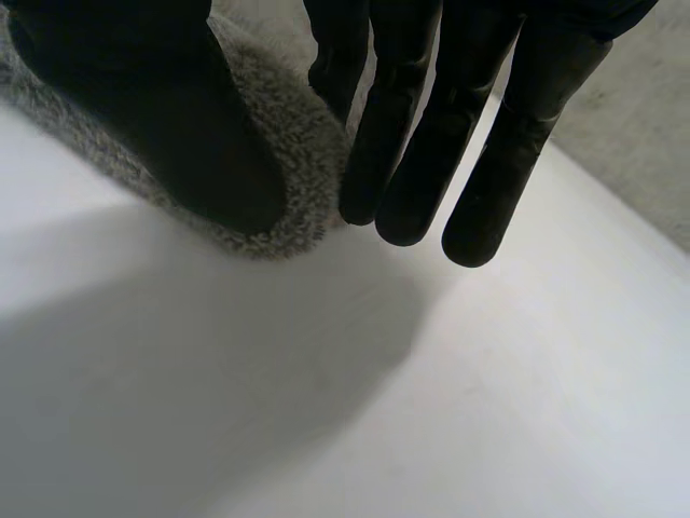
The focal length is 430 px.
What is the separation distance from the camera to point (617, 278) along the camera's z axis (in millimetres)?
411

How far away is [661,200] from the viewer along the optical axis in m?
0.541

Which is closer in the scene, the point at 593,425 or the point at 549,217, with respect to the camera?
the point at 593,425

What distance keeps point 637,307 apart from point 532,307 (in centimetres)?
14.7

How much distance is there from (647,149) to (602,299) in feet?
0.929

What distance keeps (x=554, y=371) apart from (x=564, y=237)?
0.554ft

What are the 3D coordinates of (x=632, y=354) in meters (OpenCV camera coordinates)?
(0.239, 0.081, 0.345)

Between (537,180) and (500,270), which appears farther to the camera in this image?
(537,180)

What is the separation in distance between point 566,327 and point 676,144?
35.8 centimetres

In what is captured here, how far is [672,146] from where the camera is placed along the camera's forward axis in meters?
0.521

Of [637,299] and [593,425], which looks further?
[637,299]

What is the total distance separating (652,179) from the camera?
0.541 metres

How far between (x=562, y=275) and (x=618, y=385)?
0.098 m

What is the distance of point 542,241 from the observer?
39.2cm

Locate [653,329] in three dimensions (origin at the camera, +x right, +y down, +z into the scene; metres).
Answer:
(0.284, 0.067, 0.382)

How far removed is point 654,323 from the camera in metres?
0.390

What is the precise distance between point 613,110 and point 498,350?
17.22 inches

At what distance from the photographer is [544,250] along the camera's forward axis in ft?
1.254

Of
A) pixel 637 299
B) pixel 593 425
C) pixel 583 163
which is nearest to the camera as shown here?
pixel 593 425

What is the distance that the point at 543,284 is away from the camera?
0.351 meters

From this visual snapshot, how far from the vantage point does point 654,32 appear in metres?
0.502

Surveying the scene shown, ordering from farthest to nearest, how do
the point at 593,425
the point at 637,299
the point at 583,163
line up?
the point at 583,163 → the point at 637,299 → the point at 593,425

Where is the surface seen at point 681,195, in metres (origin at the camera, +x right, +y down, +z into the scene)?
(0.429, -0.075, 0.529)
